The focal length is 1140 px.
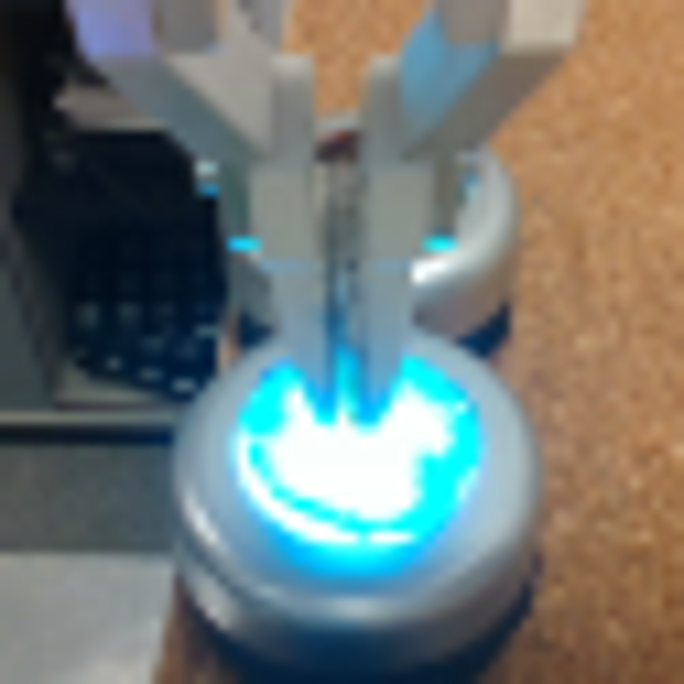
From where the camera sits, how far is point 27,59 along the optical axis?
171.2cm

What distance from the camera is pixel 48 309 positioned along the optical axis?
1815mm

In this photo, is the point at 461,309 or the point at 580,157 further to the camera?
the point at 580,157

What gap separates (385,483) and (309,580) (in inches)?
0.83

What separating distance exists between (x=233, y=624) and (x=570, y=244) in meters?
0.151

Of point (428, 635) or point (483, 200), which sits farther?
point (483, 200)

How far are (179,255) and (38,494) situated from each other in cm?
47.2

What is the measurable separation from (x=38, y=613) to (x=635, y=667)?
557 mm

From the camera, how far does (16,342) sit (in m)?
1.766

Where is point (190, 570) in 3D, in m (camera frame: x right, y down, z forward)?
(-0.027, 0.041, 0.206)

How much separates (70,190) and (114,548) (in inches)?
21.24

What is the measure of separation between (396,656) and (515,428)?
4.7 cm

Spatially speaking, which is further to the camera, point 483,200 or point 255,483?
point 483,200

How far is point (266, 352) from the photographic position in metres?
0.222

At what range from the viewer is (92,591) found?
719mm

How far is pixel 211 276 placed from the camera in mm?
1964

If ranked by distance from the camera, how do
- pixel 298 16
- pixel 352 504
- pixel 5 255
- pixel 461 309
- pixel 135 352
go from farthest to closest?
pixel 135 352
pixel 5 255
pixel 298 16
pixel 461 309
pixel 352 504

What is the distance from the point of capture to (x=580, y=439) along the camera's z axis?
25.8 cm

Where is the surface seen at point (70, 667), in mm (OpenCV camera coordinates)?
(-160, 193, 682)

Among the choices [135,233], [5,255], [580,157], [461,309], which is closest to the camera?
[461,309]

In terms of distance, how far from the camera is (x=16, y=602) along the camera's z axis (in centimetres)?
71.5

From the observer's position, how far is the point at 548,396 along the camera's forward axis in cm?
26.7

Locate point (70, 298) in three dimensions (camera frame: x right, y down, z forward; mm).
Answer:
(-450, -72, 1917)
